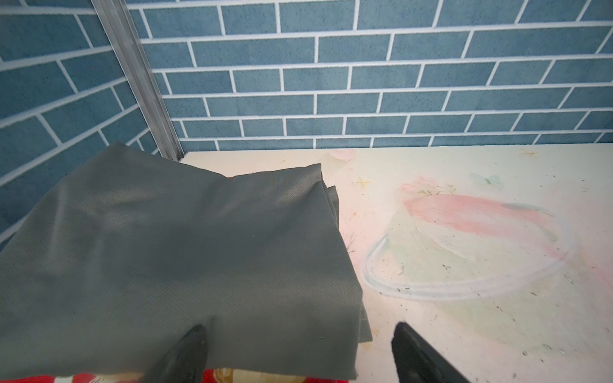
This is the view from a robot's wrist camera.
- depth check: the spot at (298,138) beyond the spot at (46,34)? Yes or no?
= yes
- Tell me whether the spot at (403,287) is closer to the camera than the spot at (99,179). Yes or no?
= no
- What's the distance from my viewpoint to the spot at (550,266)? (Unit: cm) Leave out the unit.
= 23
- If you measured straight from the spot at (298,138) to the spot at (160,98) with a ruler, what would you get? (Unit: cm) Leave out the unit.
= 28
